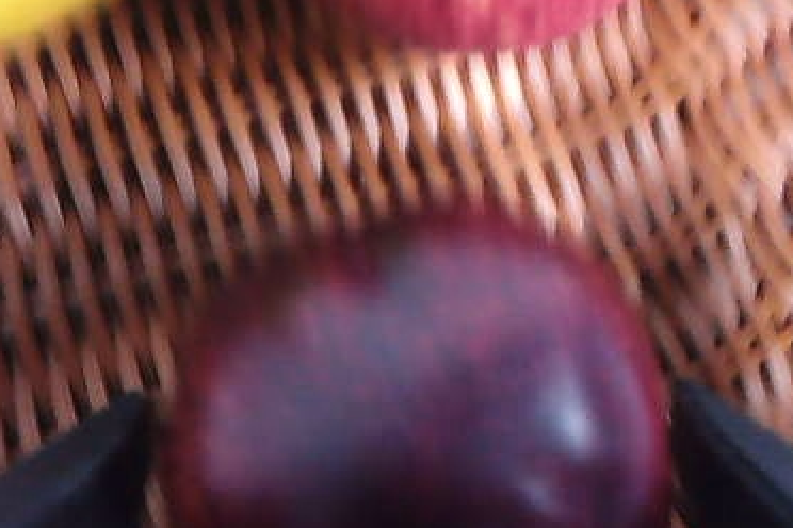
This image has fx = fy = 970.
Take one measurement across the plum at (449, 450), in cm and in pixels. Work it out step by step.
Actual size ~ 5.4 cm
Edge pixels: (163, 450), (670, 450)
Size in the image = 670 - 163 = 507 px
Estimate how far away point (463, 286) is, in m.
0.099
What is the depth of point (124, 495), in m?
0.112
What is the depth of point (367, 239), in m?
0.106
